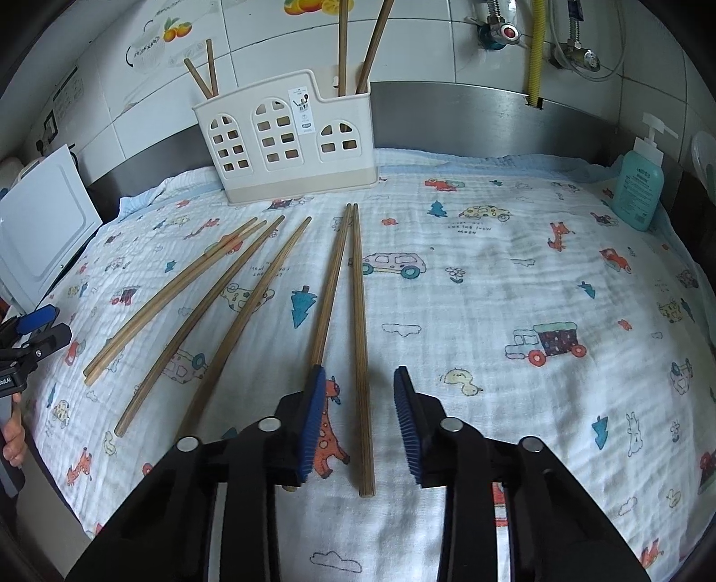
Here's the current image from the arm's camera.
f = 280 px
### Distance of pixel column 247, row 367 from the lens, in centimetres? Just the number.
15.0

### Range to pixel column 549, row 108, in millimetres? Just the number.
256

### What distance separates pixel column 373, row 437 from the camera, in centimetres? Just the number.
11.8

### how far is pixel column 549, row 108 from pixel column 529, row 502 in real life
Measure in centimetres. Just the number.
47.3

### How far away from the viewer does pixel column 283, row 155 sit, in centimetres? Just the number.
25.7

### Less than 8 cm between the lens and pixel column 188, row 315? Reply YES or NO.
NO.

